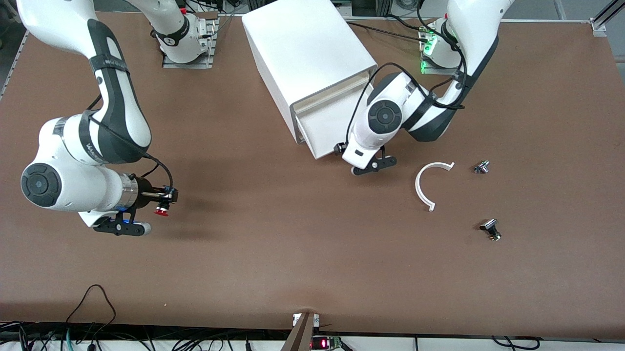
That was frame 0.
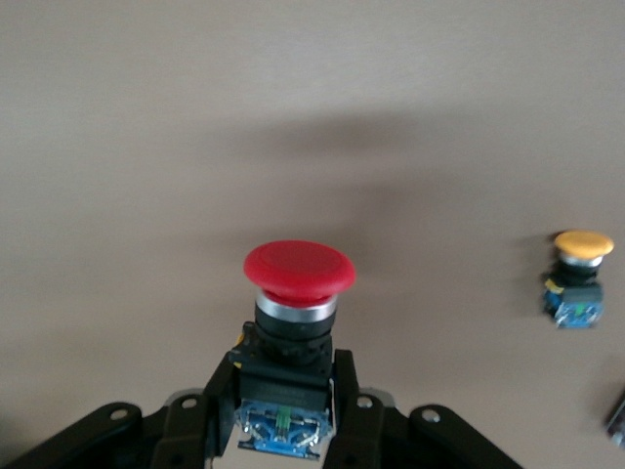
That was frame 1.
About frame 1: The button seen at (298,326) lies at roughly 12.9cm from the camera.
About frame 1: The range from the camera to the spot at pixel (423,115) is 30.2cm.
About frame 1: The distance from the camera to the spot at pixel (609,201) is 31.3cm.
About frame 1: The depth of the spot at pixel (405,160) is 31.4cm.
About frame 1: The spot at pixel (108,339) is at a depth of 40.0cm.
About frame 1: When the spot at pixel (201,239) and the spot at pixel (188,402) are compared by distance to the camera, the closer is the spot at pixel (188,402).
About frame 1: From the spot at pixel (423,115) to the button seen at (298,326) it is 23.4cm.
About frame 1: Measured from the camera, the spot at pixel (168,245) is 35.7cm away.
